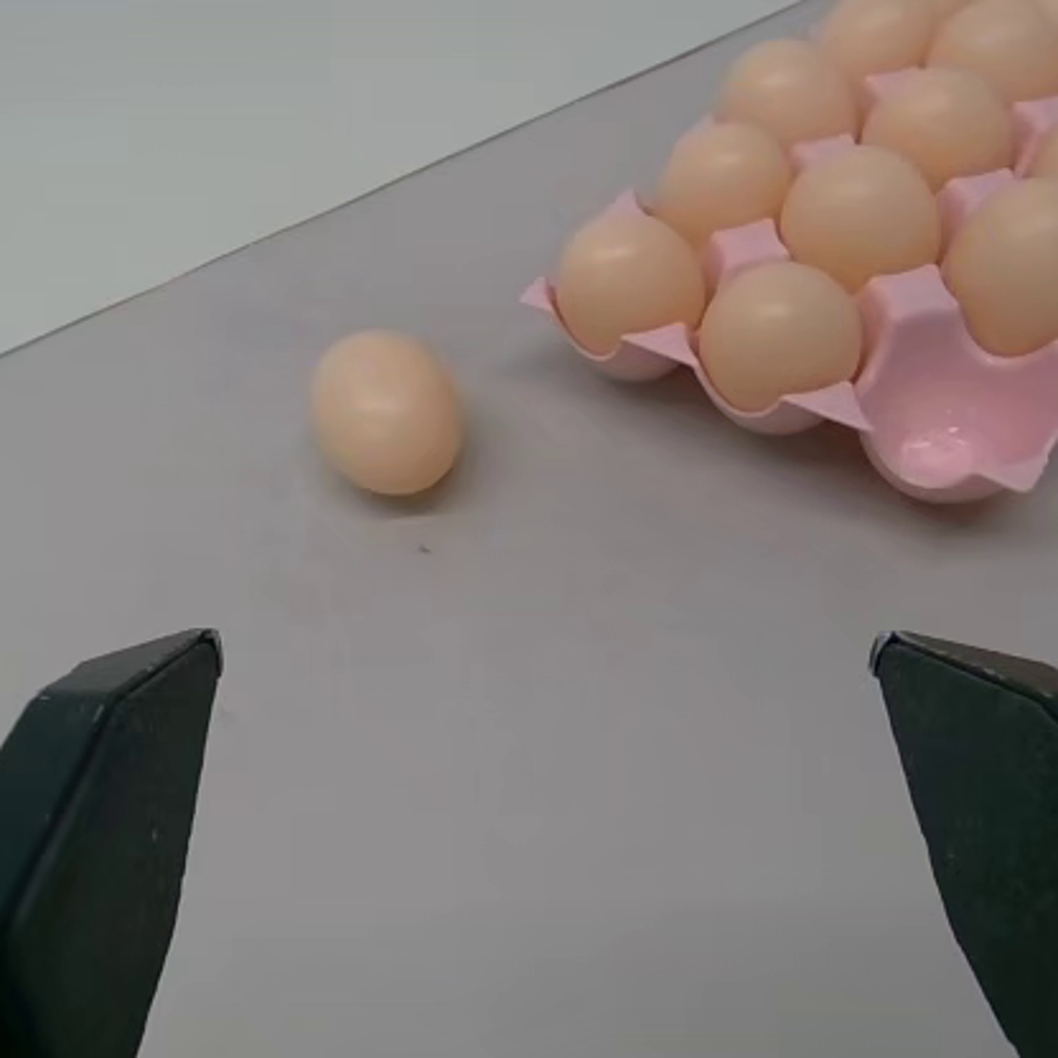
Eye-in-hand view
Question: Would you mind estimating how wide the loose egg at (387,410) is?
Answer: 39 mm

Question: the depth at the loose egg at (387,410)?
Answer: 249 mm

